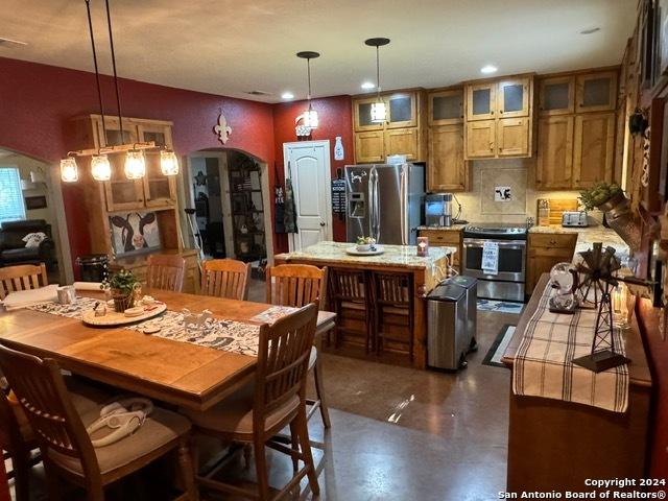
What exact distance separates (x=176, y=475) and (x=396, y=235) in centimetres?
394

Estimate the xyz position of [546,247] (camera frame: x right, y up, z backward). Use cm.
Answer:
(242, 3, -520)

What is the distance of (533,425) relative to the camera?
5.77ft

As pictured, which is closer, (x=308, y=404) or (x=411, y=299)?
(x=308, y=404)

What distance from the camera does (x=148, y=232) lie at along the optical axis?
16.9 feet

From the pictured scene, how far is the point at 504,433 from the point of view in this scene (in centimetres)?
278

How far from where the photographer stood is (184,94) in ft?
17.3

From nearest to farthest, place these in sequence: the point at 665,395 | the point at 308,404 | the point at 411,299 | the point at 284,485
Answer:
the point at 665,395 → the point at 284,485 → the point at 308,404 → the point at 411,299

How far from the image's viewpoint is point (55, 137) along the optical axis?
4102mm

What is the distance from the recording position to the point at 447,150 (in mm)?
5922

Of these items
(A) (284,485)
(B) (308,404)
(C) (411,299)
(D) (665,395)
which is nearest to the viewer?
(D) (665,395)

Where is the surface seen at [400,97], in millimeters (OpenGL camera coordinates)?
(864, 1994, -5941)

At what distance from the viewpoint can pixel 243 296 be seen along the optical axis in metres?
3.26

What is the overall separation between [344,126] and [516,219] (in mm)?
2580

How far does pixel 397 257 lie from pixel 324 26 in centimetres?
187

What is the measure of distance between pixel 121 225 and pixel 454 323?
3.56m

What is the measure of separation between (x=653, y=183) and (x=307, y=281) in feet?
6.37

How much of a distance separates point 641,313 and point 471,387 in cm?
149

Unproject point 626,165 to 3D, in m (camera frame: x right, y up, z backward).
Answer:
(2.45, 0.71, -3.81)

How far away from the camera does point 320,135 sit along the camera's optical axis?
252 inches

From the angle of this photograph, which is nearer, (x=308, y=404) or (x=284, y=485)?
(x=284, y=485)

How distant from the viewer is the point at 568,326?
2.05 m

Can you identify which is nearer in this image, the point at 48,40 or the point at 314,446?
the point at 314,446
